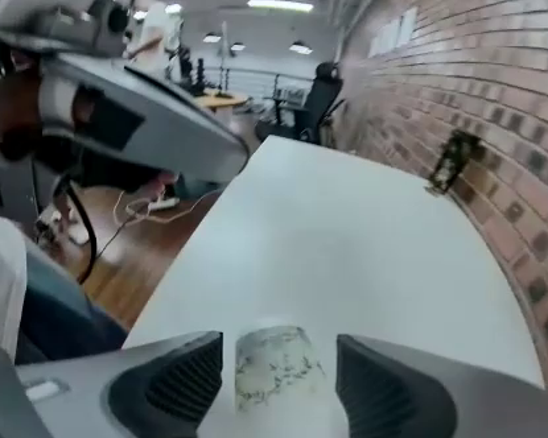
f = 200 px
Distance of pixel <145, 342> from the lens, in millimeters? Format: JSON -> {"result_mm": 143}
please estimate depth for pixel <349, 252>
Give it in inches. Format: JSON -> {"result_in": 10.5}
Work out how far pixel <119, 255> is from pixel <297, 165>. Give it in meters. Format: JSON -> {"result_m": 1.314}
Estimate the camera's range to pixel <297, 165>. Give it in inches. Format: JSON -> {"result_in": 18.2}
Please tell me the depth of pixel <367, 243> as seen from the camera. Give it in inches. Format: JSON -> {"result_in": 11.3}
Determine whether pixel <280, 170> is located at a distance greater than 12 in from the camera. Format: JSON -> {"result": true}
